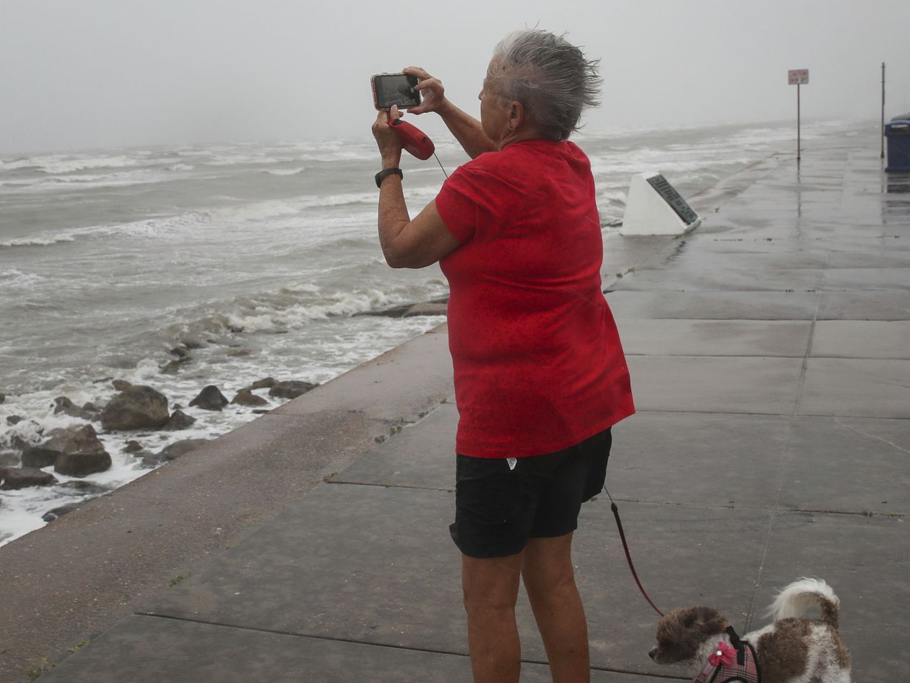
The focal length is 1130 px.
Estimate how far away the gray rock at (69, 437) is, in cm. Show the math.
Edge pixels: (42, 443), (101, 441)
Physical size ≈ 41.5 cm
Apparent size = √((101 − 42)² + (443 − 441)²) = 59 px
Depth = focal length × physical size / apparent size = 1130 × 41.5 / 59 = 794.8 cm
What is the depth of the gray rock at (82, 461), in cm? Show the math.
Edge pixels: (53, 466), (111, 463)
Physical size ≈ 38.7 cm
Apparent size = √((111 − 53)² + (466 − 463)²) = 58 px
Depth = focal length × physical size / apparent size = 1130 × 38.7 / 58 = 754.0 cm
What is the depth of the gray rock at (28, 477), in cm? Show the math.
Edge pixels: (1, 480), (56, 480)
Physical size ≈ 35.9 cm
Apparent size = 56 − 1 = 55 px
Depth = focal length × physical size / apparent size = 1130 × 35.9 / 55 = 737.6 cm
